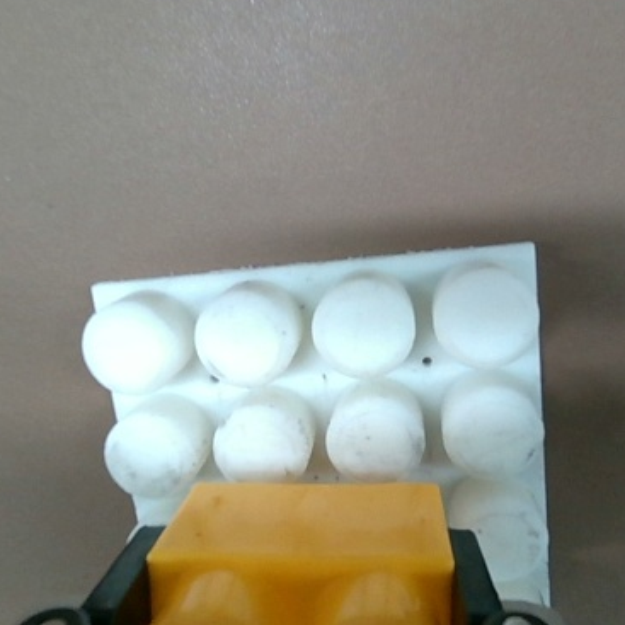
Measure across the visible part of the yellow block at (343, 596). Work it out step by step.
True size ≈ 6.1 cm
Edge pixels: (154, 596), (450, 596)
Apparent size = 450 − 154 = 296 px
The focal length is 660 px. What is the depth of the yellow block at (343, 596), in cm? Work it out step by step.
Distance = focal length × true size / apparent size = 660 × 6.1 / 296 = 13.6 cm
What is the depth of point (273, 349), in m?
0.177
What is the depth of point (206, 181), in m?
0.189
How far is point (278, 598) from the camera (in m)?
0.134
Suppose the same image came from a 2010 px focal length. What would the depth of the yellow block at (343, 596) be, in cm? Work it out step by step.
Distance = focal length × true size / apparent size = 2010 × 6.1 / 296 = 41.4 cm
